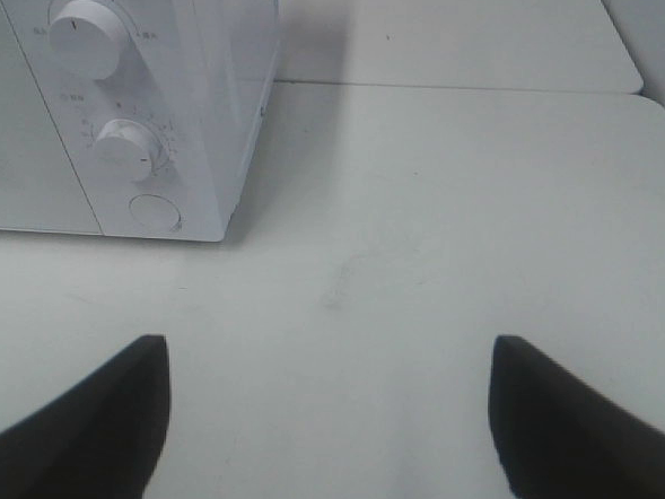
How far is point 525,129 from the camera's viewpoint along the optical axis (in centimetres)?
53.7

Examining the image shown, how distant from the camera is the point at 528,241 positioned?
44.5 centimetres

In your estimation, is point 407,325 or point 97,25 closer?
point 97,25

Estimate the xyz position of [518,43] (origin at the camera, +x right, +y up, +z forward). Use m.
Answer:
(0.213, 0.236, 0.641)

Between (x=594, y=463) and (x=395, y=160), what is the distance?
0.440 m

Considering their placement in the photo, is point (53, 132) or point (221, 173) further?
point (221, 173)

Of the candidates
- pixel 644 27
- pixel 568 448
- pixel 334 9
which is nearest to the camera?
pixel 568 448

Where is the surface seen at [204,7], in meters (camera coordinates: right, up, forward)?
(-0.077, 0.145, 0.336)

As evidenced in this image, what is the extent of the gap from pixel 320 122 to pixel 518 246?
22.6cm

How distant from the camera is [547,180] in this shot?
0.490 metres

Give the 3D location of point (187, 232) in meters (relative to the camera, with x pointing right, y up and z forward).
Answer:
(-0.107, 0.013, 0.418)

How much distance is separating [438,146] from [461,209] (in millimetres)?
83

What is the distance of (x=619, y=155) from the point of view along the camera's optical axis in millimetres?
513

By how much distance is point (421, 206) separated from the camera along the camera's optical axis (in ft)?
1.543

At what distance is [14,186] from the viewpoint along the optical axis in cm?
39.9

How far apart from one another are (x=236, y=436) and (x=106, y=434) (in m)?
0.269

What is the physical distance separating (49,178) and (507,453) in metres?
0.370

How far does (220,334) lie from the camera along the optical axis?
39.0 centimetres

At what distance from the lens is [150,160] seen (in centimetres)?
34.6

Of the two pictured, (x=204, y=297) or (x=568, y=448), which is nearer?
(x=568, y=448)

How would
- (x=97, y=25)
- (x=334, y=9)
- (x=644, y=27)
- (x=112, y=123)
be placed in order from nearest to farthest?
(x=97, y=25), (x=112, y=123), (x=644, y=27), (x=334, y=9)

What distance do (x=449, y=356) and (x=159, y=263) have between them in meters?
0.225

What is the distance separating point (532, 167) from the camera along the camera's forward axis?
0.501 m
